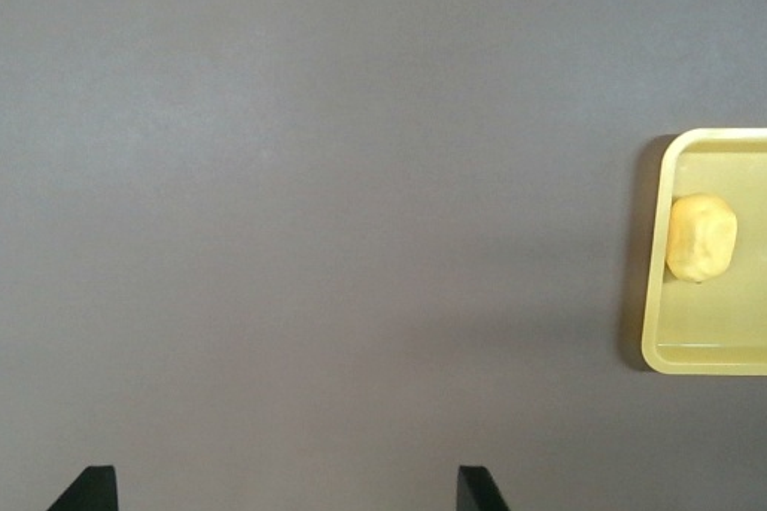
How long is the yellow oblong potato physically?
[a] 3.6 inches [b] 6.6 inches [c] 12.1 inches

[a]

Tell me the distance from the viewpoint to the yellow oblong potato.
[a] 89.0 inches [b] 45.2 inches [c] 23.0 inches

[c]

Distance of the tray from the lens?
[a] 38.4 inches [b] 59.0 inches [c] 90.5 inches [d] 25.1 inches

[d]

